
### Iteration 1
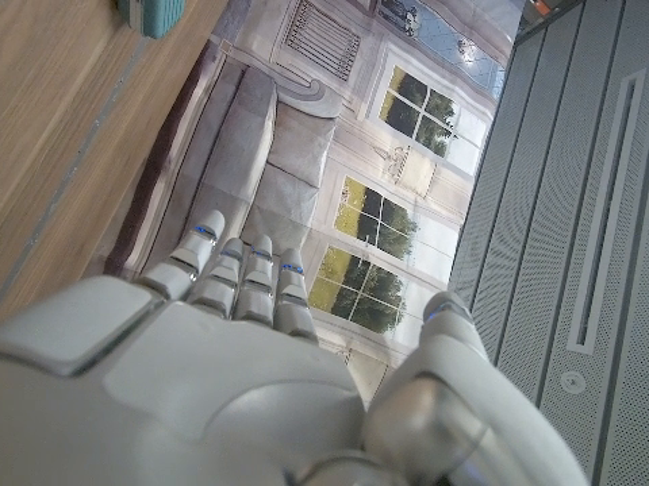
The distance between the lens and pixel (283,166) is 2.4 ft.
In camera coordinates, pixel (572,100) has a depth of 5.7 ft.
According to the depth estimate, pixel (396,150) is 2.9 ft from the camera.
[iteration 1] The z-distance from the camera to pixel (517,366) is 4.4 ft.

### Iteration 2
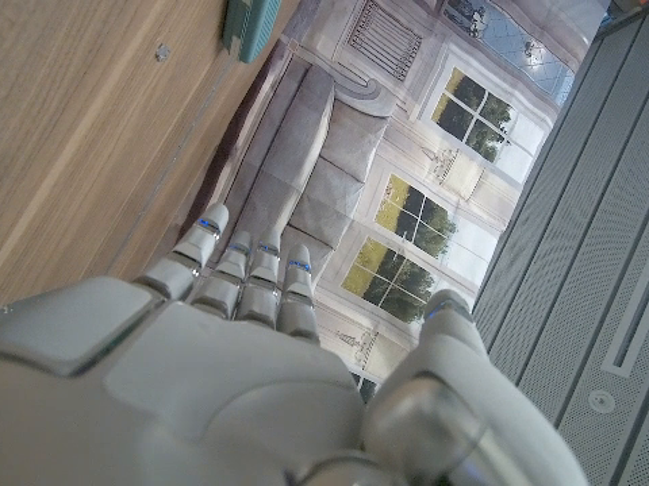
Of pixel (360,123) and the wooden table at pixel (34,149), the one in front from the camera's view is the wooden table at pixel (34,149).
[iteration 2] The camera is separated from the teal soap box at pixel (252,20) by 1.2 ft.

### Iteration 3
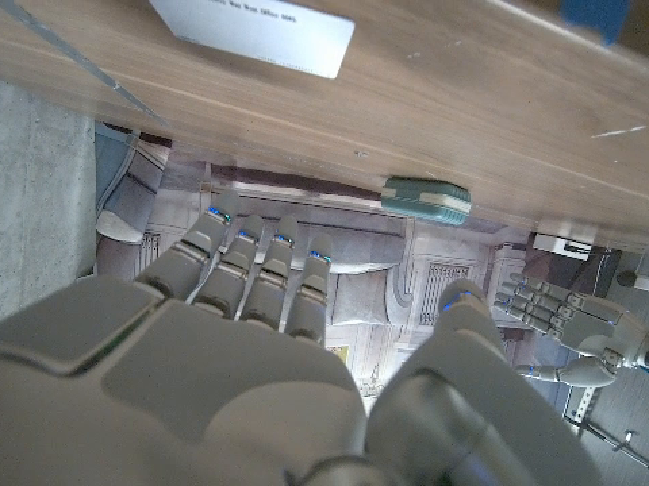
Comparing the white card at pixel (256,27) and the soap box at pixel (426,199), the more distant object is the soap box.
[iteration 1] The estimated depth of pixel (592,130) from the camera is 5.1 ft.
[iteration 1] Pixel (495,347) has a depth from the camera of 4.7 ft.
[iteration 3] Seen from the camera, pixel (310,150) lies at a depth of 1.4 ft.
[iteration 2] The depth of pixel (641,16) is 6.6 ft.
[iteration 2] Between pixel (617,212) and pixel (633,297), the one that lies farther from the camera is pixel (617,212).
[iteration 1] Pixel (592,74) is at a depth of 5.6 ft.
